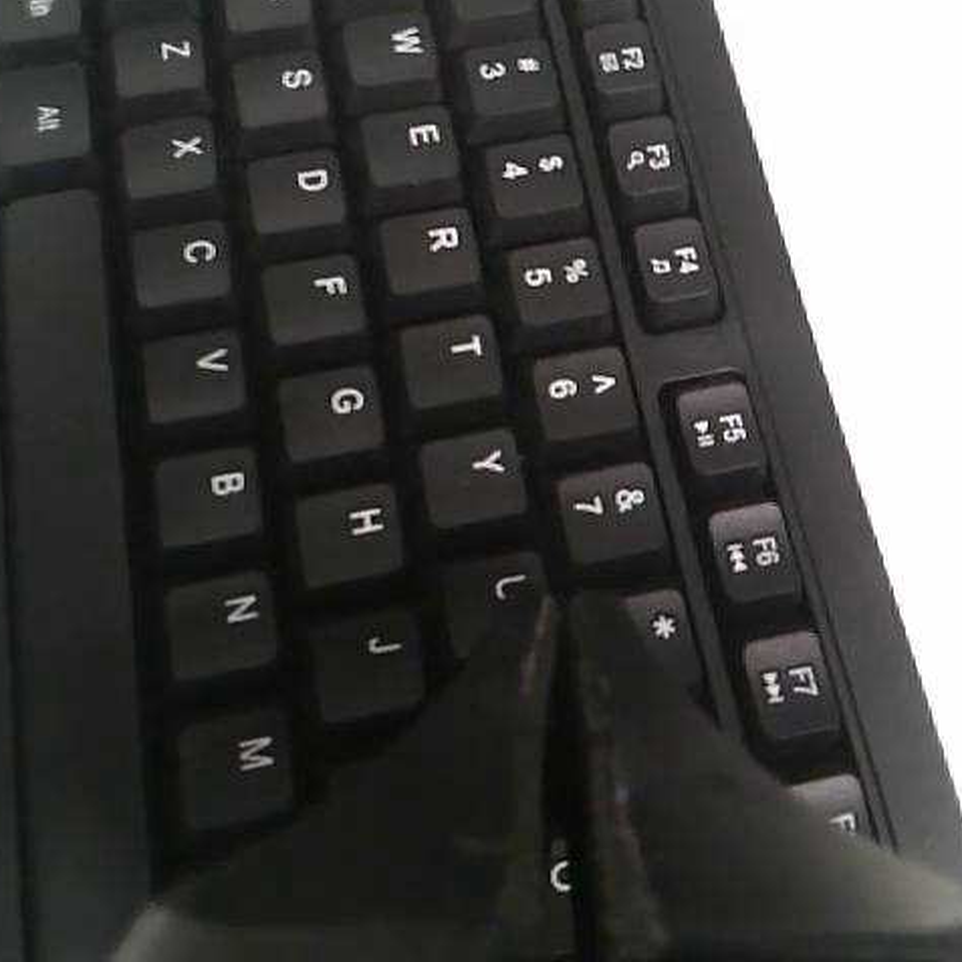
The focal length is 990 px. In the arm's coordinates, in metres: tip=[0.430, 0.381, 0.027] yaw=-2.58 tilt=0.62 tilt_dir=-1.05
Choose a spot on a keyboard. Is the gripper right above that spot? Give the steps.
Keyboard: at (374, 315)
Going straight down, the gripper lands at: (553, 712)
Error right in the image ≈ -0.029 m
Error up in the image ≈ 0.061 m
Image right, in the arm's axes = (cos(yaw), sin(yaw)) = (cos(-2.58), sin(-2.58)) = (-0.846, -0.533)
Image up, in the arm's axes = (-sin(yaw), cos(yaw)) = (0.533, -0.846)
Move = error right * image right + error up * image up = -0.029 * (-0.846, -0.533) + 0.061 * (0.533, -0.846) = (0.057, -0.036) m
New position = tip + move = (0.430, 0.381) + (0.057, -0.036) = (0.487, 0.345) m
Distance to move = sqrt(0.057^2 + (-0.036)^2) = 0.067 m
Lined up (within 0.02 m)? 0.067 >= 0.02, so no
